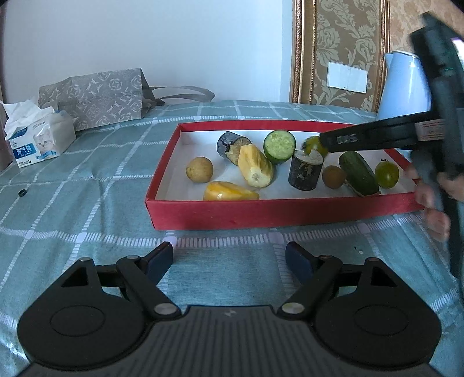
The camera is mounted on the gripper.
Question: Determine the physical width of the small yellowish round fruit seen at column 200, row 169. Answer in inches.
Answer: 1in

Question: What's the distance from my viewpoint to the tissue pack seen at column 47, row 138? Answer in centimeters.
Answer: 29cm

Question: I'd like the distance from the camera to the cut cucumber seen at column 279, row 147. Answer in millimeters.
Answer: 213mm

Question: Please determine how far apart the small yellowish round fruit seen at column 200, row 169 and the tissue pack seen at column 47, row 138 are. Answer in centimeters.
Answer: 32cm

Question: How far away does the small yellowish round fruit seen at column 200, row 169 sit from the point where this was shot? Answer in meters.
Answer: 0.22m

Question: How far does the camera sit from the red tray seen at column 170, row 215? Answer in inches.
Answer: 7in

